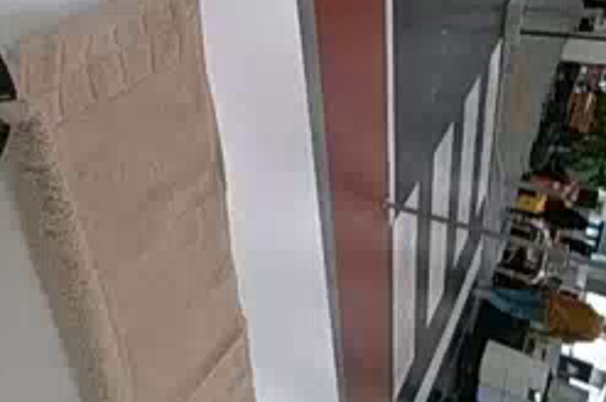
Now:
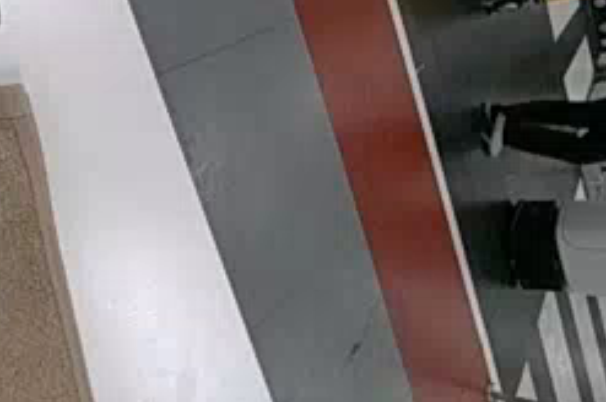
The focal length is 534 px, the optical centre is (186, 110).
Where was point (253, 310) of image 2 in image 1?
hidden
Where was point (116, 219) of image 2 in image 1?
[265, 74]
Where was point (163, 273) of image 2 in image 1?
[279, 107]
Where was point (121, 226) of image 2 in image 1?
[266, 78]
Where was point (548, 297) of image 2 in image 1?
[448, 132]
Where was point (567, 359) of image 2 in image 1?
[447, 182]
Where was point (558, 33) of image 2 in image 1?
out of view
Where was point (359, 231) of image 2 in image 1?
[315, 69]
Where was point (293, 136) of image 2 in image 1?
out of view
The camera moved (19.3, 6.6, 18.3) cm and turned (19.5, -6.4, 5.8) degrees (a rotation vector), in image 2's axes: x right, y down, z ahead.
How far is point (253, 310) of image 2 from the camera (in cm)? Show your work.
Same point in image 1: hidden, so can't triangulate
Depth ~ 162.7 cm
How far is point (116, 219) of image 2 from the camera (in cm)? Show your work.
Same point in image 1: (265, 74)
Lens distortion: small
With the camera's turn undone = (265, 74) rotated by (-19.5, 6.4, -5.8) degrees = (337, 249)
Shift in x = 337 - 116 = 221 px
Pixels from centre = 337 - 186 = 151 px
Depth = (focal length * move right - pixels from centre * move ahead) / shift = (534 * 19.3 - 151 * 18.3) / 221 = (10306.2 - 2763.3) / 221 = 7542.9 / 221 = 34.1 cm
